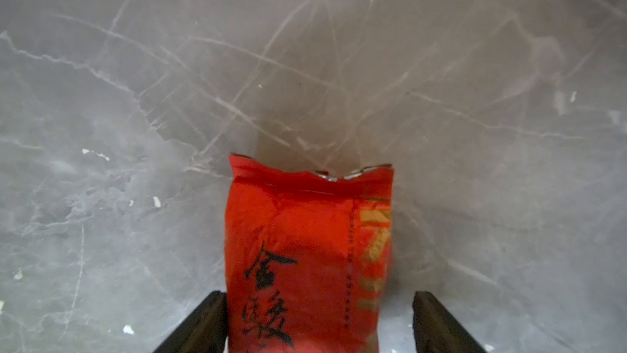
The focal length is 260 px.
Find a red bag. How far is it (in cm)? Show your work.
Location: (309, 225)
Edges: (225, 270), (386, 275)
Span in pixels = √((386 − 225)² + (275 − 270)²) = 161 px
Actual span ≈ 5.3 cm
Distance from the camera = focal length × actual span / span in pixels = 260 × 5.3 / 161 = 8.6 cm
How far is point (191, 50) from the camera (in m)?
0.10
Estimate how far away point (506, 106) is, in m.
0.09
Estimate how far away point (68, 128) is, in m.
0.11
